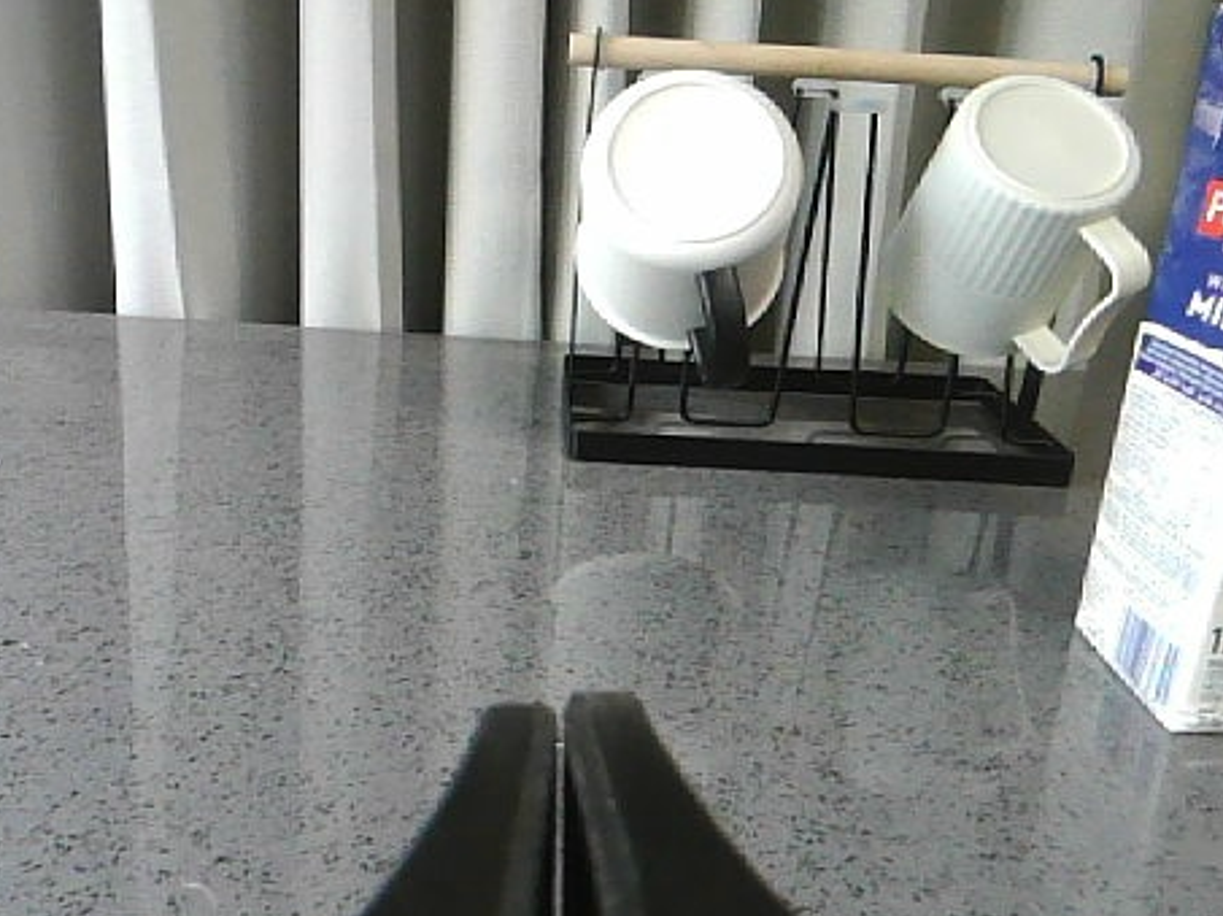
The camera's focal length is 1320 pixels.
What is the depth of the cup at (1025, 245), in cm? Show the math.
Physical size ≈ 11.8 cm
Edges: (967, 359), (1100, 102)
Size in the image = √((1100 - 967)² + (359 - 102)²) = 289 px
Distance = focal length · physical size / size in the image = 1320 · 11.8 / 289 = 53.9 cm
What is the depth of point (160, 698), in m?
0.38
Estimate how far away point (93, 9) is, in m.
0.74
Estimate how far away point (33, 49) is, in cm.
74.4
